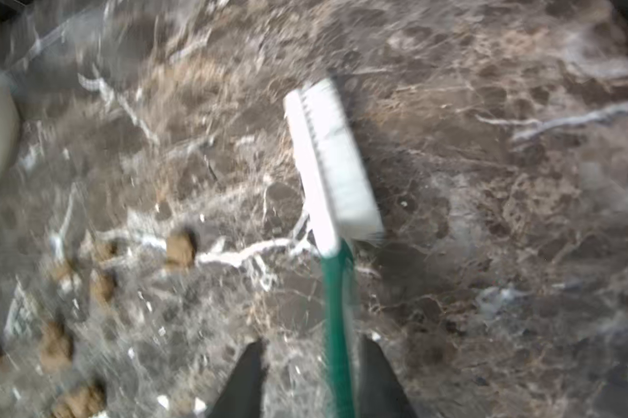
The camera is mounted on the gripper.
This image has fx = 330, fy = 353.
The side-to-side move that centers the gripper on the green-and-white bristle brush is 0.6 inches right.
